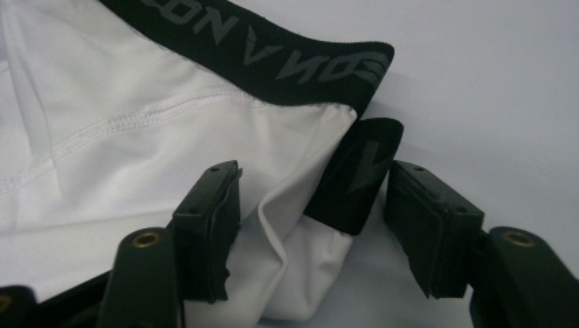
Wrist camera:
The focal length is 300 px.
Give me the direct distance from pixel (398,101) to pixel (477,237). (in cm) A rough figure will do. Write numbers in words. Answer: eight centimetres
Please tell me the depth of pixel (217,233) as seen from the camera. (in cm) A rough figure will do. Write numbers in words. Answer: seven centimetres
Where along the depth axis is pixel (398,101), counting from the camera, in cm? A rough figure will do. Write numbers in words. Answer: thirteen centimetres
